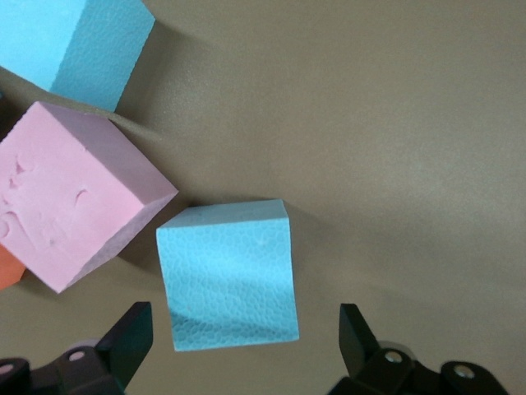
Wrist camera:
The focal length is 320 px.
Scanning the image like a line of English text, which would you come to first, the pink block seen at (80, 191) or the light blue block seen at (225, 253)? the pink block
If the light blue block seen at (225, 253) were packed so it is in the same image column as the pink block seen at (80, 191), would that mean pushing it left? yes
Rotate this image 180 degrees: would the light blue block seen at (225, 253) then appear lower than the pink block seen at (80, 191)? no
